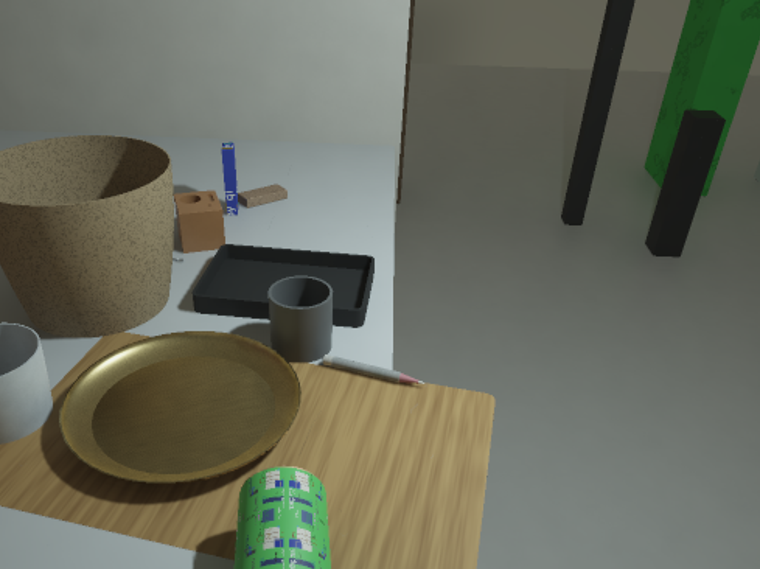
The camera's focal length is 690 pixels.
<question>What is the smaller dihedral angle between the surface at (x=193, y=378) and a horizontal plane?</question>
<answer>0 degrees.</answer>
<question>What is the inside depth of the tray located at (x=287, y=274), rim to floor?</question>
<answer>1.9 cm.</answer>
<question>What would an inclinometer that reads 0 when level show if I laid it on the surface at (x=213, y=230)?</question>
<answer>90 degrees.</answer>
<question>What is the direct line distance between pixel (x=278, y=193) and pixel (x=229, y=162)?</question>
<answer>11.0 cm.</answer>
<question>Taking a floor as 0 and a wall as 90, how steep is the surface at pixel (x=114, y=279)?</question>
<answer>82 degrees.</answer>
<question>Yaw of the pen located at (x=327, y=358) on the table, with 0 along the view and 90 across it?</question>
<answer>73 degrees.</answer>
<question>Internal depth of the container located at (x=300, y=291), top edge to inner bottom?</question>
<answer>6.4 cm.</answer>
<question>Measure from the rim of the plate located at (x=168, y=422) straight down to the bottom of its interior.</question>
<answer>1.6 cm.</answer>
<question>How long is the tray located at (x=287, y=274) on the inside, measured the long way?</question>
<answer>19.2 cm.</answer>
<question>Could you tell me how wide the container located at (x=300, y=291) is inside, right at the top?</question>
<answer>6.0 cm.</answer>
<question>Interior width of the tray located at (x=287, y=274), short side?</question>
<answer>12.5 cm.</answer>
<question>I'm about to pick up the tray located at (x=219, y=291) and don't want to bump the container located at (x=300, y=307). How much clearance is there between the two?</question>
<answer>1.0 cm.</answer>
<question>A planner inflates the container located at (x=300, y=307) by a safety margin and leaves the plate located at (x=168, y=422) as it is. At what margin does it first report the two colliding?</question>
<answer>1.2 cm.</answer>
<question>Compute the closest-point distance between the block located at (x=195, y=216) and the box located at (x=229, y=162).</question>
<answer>4.1 cm.</answer>
